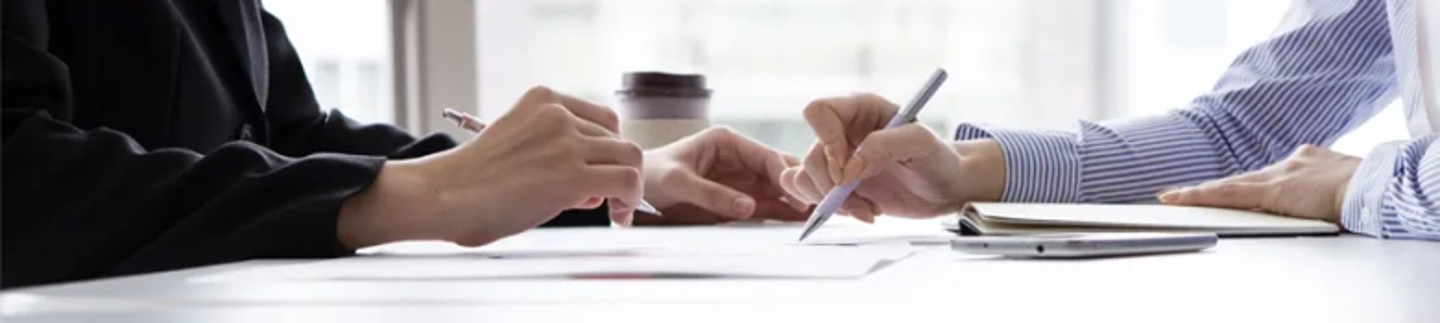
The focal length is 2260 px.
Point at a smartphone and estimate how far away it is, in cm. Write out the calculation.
Pixel: (1086, 244)
Edge pixels: (951, 246), (1219, 239)
Span in pixels = √((1219 − 951)² + (246 − 239)²) = 268 px
Physical span ≈ 13.4 cm
Depth = focal length × physical span / span in pixels = 2260 × 13.4 / 268 = 113.0 cm
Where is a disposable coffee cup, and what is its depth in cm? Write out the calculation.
Pixel: (661, 107)
Edge pixels: (619, 113), (709, 100)
Span in pixels = √((709 − 619)² + (113 − 100)²) = 91 px
Physical span ≈ 7.7 cm
Depth = focal length × physical span / span in pixels = 2260 × 7.7 / 91 = 191.2 cm
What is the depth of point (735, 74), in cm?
238.5
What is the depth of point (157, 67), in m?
1.410
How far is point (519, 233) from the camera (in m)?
1.297
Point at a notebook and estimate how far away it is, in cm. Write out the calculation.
Pixel: (1123, 218)
Edge pixels: (946, 222), (1337, 229)
Span in pixels = √((1337 − 946)² + (229 − 222)²) = 391 px
Physical span ≈ 23.2 cm
Depth = focal length × physical span / span in pixels = 2260 × 23.2 / 391 = 134.1 cm
